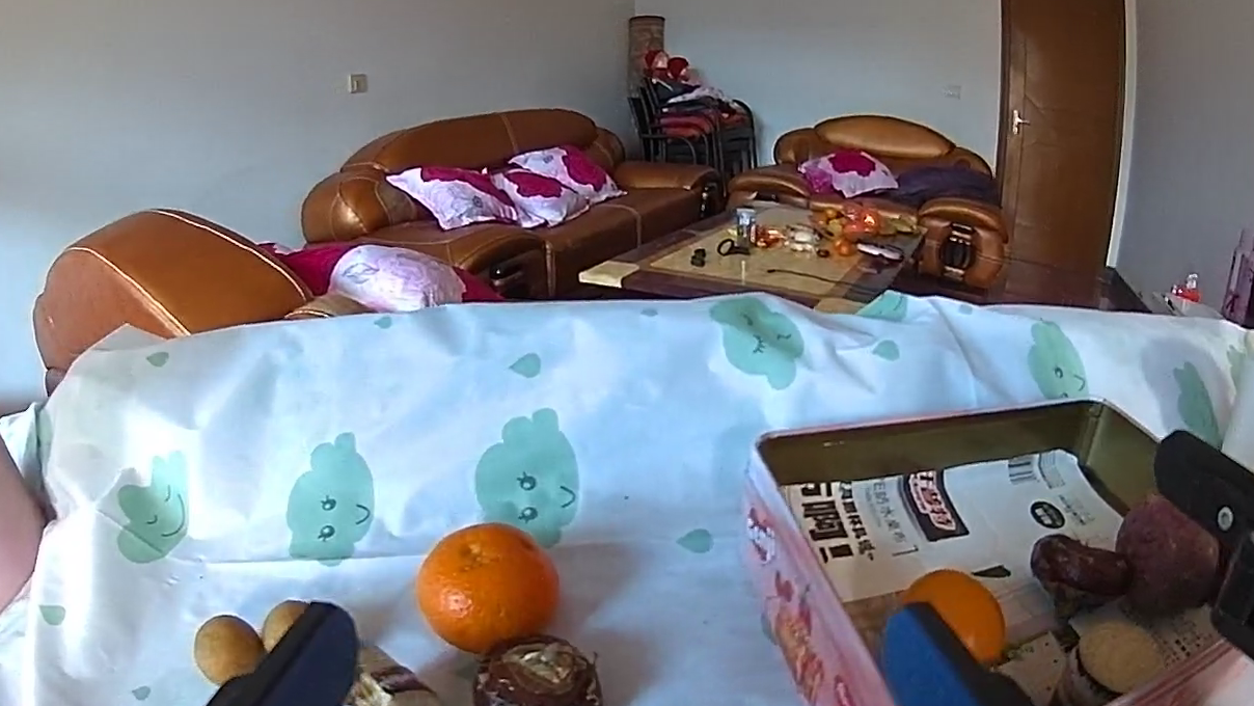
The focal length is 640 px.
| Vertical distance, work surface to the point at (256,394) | 47 mm |
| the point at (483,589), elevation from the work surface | 28 mm |
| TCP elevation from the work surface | 72 mm |
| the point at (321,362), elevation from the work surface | 54 mm |
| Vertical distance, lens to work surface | 167 mm |
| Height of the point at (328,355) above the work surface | 56 mm |
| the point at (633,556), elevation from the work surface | 0 mm |
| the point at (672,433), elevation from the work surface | 25 mm |
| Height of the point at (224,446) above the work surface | 33 mm |
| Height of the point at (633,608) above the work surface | 0 mm |
